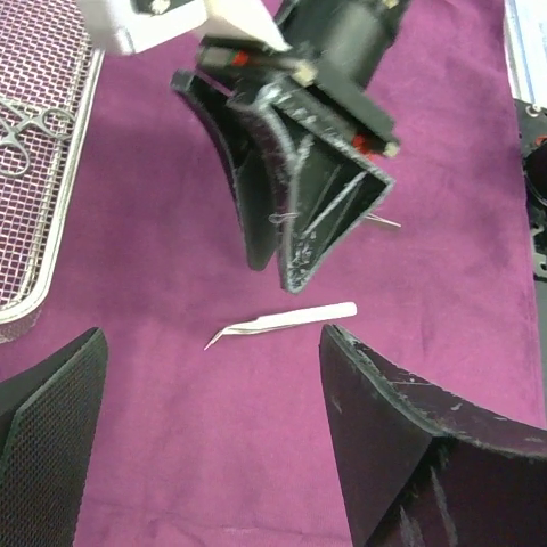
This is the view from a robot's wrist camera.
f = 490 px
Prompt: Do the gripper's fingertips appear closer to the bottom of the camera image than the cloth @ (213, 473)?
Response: no

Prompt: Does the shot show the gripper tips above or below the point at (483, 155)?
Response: below

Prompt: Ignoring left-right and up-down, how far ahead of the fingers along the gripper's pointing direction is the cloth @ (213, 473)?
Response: 1.4 cm

